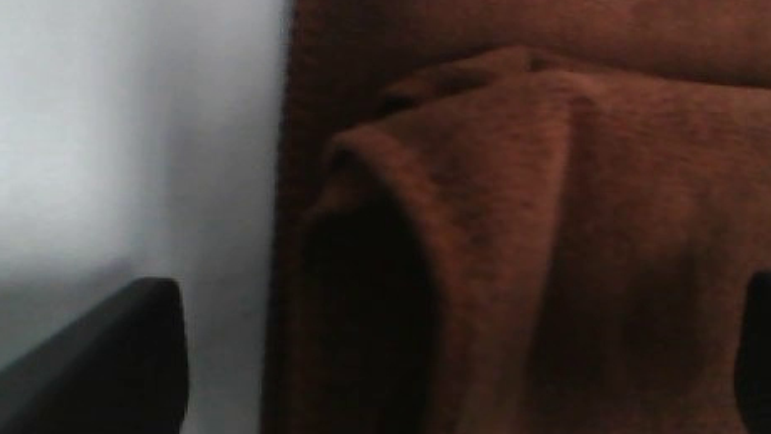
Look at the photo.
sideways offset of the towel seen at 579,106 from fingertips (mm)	right 18
